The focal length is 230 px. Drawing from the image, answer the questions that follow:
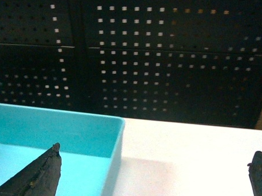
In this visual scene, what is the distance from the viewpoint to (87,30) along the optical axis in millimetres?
729

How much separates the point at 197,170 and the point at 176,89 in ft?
1.35

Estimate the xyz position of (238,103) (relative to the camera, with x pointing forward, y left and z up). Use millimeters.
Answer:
(797, -379, -20)

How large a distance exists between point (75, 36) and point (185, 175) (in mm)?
548

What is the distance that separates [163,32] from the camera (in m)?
0.70

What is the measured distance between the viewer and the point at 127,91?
2.714 ft

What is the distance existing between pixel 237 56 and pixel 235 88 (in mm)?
115

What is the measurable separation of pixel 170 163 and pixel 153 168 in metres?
0.04

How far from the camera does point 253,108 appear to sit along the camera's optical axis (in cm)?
79.8

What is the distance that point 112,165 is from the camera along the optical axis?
33.1cm

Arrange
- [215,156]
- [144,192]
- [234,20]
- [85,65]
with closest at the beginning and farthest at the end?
[144,192] → [215,156] → [234,20] → [85,65]

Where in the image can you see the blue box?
(33, 127)

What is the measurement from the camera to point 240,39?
688 mm

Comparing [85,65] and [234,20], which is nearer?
[234,20]

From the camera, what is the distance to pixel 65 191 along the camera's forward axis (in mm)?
386

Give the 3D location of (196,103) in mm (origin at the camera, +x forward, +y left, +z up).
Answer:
(816, -234, -19)

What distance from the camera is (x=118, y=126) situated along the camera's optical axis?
15.80 inches

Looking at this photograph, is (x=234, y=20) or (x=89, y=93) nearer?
(x=234, y=20)
